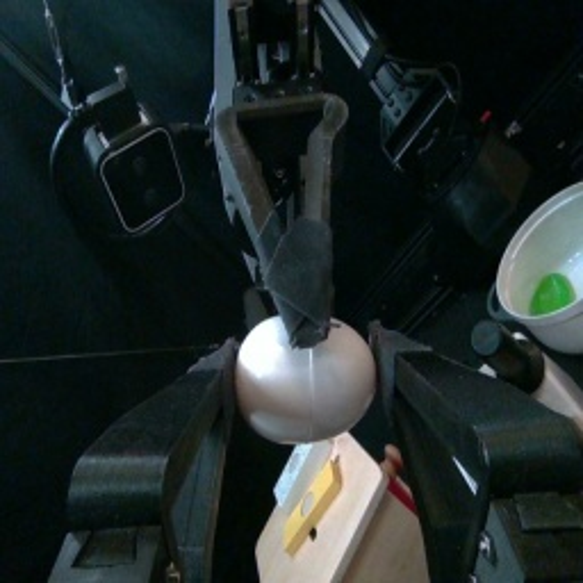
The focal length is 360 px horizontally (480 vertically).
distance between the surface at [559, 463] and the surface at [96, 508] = 3.6 inches.
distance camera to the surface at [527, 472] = 2.8 inches.
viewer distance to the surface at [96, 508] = 2.7 inches.
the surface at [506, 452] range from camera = 2.8 inches.
